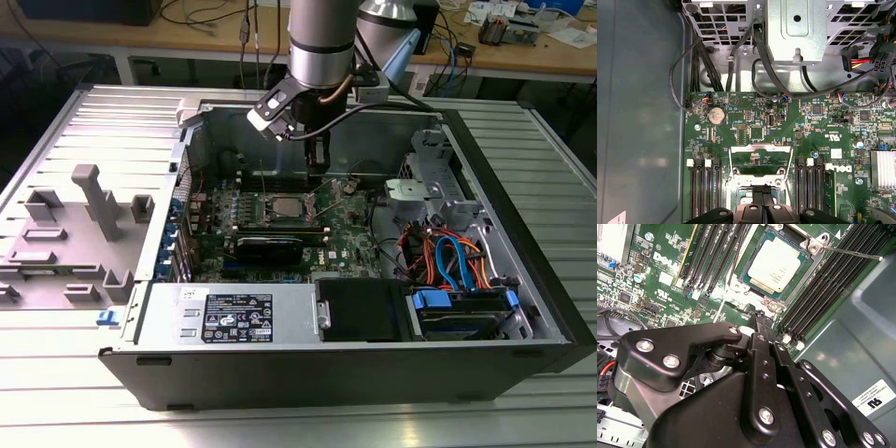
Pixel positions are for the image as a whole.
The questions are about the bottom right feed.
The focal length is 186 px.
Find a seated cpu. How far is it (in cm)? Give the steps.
Location: (777, 265)
Opposite edges: (761, 289), (787, 244)
Size in the image = √((787 - 761)² + (289 - 244)²) = 52 px
True size ≈ 4.9 cm
Distance from the camera = focal length · true size / size in the image = 186 · 4.9 / 52 = 17.5 cm
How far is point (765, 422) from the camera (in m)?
0.06
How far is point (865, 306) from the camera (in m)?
0.18
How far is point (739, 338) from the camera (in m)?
0.12
